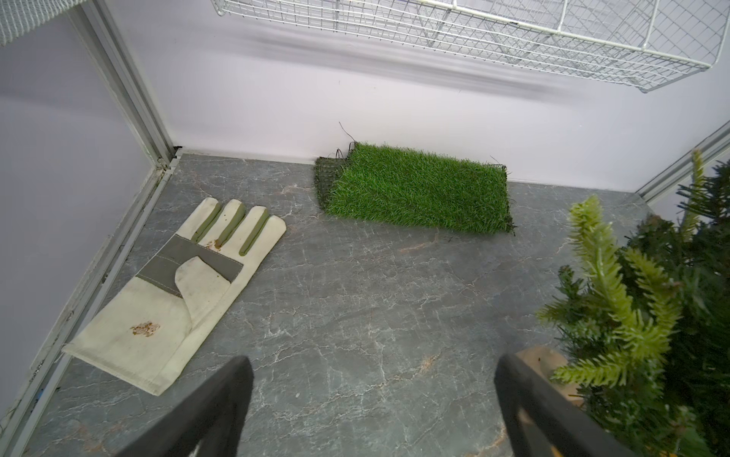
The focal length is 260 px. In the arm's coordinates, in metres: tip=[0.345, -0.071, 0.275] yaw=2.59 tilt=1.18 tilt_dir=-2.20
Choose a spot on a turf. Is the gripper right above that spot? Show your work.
Turf: at (419, 189)
Spot straight below the gripper: (326, 429)
Offset right in the image ≈ 0.136 m
Offset up in the image ≈ 0.340 m
Image right, in the arm's axes = (cos(yaw), sin(yaw)) = (cos(2.59), sin(2.59)) = (-0.852, 0.524)
Image up, in the arm's axes = (-sin(yaw), cos(yaw)) = (-0.524, -0.852)
Move = offset right × image right + offset up × image up = 0.136 × (-0.852, 0.524) + 0.340 × (-0.524, -0.852) = (-0.294, -0.218) m
New position = tip + move = (0.345, -0.071) + (-0.294, -0.218) = (0.051, -0.289) m
Length of the move = √((-0.294)² + (-0.218)²) = 0.366 m
Lined up (within 0.02 m)? 0.366 ≥ 0.02, so no
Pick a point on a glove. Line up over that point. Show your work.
Glove: at (178, 293)
Spot straight below the gripper: (326, 429)
Offset right in the image ≈ -0.211 m
Offset up in the image ≈ 0.133 m
Image right, in the arm's axes = (cos(yaw), sin(yaw)) = (cos(2.59), sin(2.59)) = (-0.852, 0.524)
Image up, in the arm's axes = (-sin(yaw), cos(yaw)) = (-0.524, -0.852)
Move = offset right × image right + offset up × image up = -0.211 × (-0.852, 0.524) + 0.133 × (-0.524, -0.852) = (0.110, -0.224) m
New position = tip + move = (0.345, -0.071) + (0.110, -0.224) = (0.455, -0.295) m
Length of the move = √(0.110² + (-0.224)²) = 0.250 m
Lined up already (within 0.02 m)? 0.250 ≥ 0.02, so no
